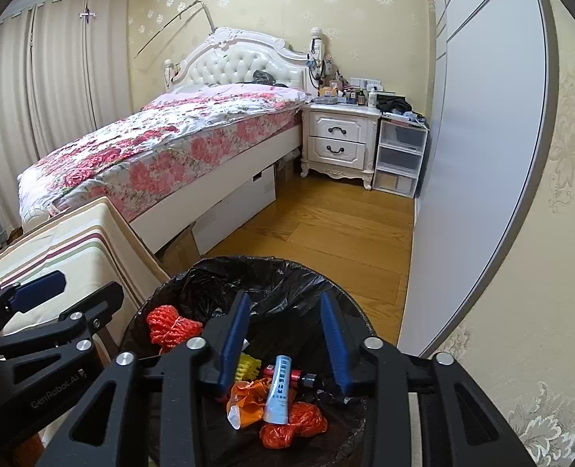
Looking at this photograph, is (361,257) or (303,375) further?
(361,257)

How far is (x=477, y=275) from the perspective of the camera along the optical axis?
289 mm

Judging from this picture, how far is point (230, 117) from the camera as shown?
3.220ft

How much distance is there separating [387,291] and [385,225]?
0.493 meters

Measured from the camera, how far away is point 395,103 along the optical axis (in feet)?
4.267

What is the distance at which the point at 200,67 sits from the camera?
1937 millimetres

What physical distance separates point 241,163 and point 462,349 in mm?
1130

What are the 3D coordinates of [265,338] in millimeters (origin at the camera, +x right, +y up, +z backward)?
(-27, -132, -282)

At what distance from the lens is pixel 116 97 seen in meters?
2.091

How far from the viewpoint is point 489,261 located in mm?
257

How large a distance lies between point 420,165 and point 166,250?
1558mm

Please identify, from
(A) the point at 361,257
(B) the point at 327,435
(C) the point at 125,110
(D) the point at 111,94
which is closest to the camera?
(B) the point at 327,435

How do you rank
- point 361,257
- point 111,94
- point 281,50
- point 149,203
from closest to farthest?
point 149,203, point 361,257, point 281,50, point 111,94

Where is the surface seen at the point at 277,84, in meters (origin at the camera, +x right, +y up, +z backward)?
(-0.080, 1.199, -1.684)

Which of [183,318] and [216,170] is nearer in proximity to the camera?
[183,318]

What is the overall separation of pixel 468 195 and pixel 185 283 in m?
0.563

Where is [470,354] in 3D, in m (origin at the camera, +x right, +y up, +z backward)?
(0.243, -0.159, -0.221)

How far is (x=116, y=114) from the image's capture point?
2198mm

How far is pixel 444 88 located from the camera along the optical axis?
2.522 ft

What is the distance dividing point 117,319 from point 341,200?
1462 mm

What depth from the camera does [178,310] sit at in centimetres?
27.1

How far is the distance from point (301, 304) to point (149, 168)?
2.252 feet
